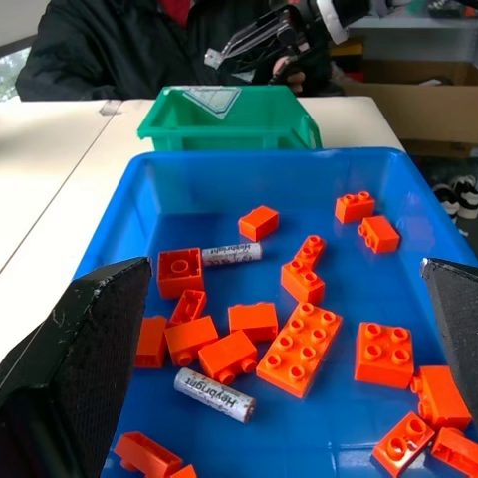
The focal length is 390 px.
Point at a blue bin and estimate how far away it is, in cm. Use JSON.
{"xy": [175, 199], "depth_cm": 35.1}
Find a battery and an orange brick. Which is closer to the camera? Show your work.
Battery: at (230, 402), depth ≈ 20.3 cm
Orange brick: at (290, 363), depth ≈ 22.4 cm
Depths: 20.3 < 22.4
Answer: battery
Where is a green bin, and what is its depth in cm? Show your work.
Pixel: (190, 119)
Opposite edges: (144, 119), (311, 117)
Span in the image = sqrt((311 - 144)^2 + (119 - 117)^2) = 167 px
True span ≈ 17.4 cm
Distance from the camera = focal length * true span / span in the image = 390 * 17.4 / 167 = 40.6 cm
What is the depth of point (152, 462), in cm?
17.7
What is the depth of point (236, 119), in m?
0.435
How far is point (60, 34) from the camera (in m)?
0.771
